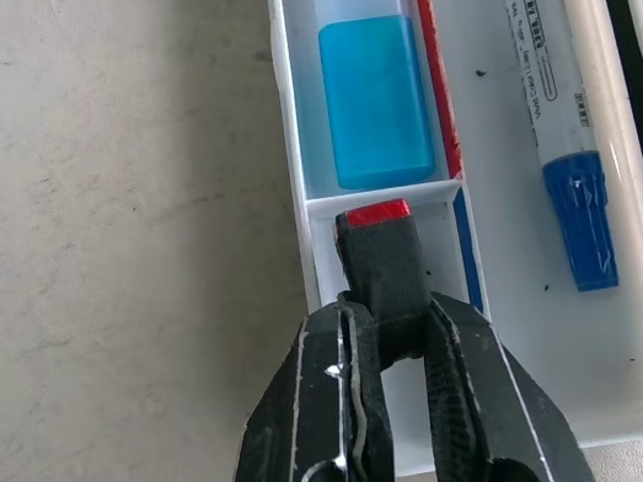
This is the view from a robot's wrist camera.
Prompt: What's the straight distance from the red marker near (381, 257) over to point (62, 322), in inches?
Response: Around 3.6 inches.

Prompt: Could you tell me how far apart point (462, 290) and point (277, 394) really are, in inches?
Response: Around 2.6 inches.

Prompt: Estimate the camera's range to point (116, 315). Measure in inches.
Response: Around 5.1 inches.

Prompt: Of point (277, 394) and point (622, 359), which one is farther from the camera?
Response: Point (622, 359).

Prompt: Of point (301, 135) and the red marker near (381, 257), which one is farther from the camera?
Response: Point (301, 135).

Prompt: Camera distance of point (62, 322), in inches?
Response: Around 5.1 inches.

